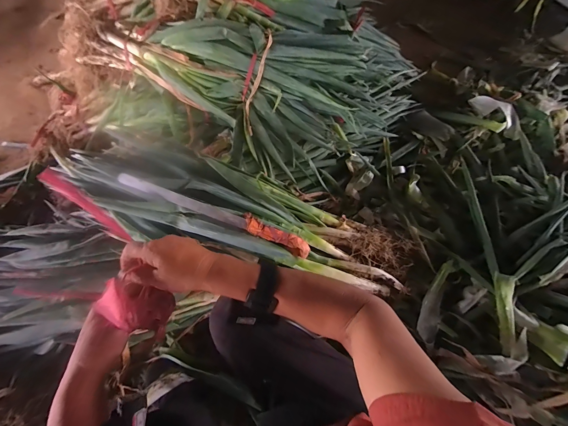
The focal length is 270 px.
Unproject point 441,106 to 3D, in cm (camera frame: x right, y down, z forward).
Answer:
(78.2, -52.8, 136.2)

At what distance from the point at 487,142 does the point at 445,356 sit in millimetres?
850

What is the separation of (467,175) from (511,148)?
312mm

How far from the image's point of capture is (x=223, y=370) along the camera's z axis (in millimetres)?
734

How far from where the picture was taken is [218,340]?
428 millimetres

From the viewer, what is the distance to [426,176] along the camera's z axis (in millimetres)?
1017

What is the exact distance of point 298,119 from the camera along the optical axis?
90.1 centimetres

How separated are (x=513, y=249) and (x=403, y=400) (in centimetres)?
85.5

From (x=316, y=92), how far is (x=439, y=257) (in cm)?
63.4

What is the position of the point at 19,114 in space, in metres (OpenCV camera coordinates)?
(-1.179, -0.439, 1.221)

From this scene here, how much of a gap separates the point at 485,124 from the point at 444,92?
1.280ft

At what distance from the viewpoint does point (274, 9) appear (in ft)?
3.12

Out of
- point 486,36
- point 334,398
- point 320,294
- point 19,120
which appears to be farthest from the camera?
point 486,36

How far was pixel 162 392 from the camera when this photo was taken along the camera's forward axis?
0.68m

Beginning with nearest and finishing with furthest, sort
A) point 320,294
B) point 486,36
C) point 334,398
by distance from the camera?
point 320,294 < point 334,398 < point 486,36

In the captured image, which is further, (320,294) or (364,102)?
(364,102)

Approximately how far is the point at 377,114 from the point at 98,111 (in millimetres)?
1014

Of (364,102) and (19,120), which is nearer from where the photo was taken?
(364,102)

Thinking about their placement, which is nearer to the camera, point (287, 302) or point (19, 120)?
point (287, 302)

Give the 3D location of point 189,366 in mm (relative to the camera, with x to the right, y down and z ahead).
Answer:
(-256, 413, 739)

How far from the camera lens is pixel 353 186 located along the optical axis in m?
0.98

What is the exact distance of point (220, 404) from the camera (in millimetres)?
801

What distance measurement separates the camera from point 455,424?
17.7 cm
